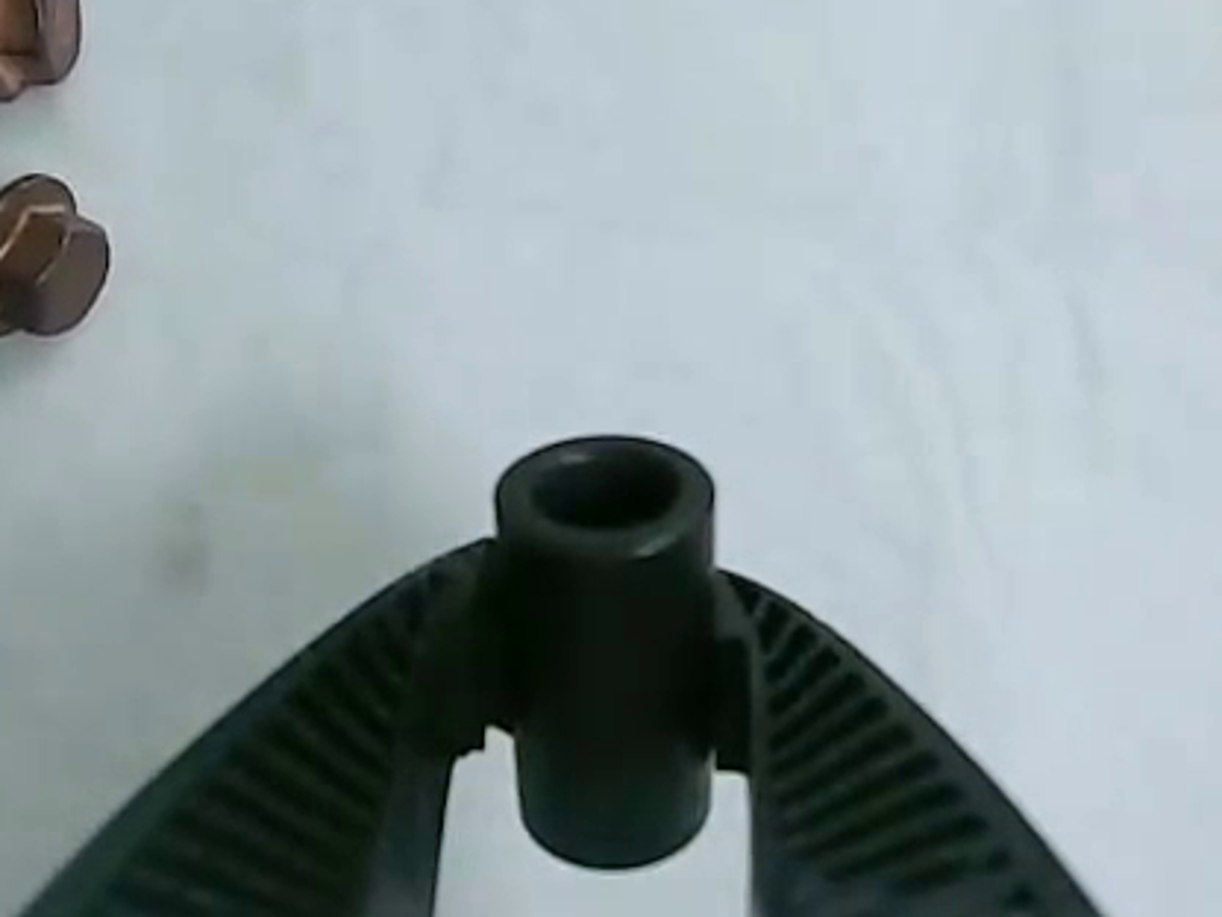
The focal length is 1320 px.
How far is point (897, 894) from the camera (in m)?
0.09
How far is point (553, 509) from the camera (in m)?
0.13
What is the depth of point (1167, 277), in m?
0.20
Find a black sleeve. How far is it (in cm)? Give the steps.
Location: (609, 645)
Edges: (611, 439), (611, 868)
Span in the image = 868 - 439 = 429 px
Real span ≈ 4.2 cm
Distance from the camera = focal length × real span / span in the image = 1320 × 4.2 / 429 = 12.9 cm
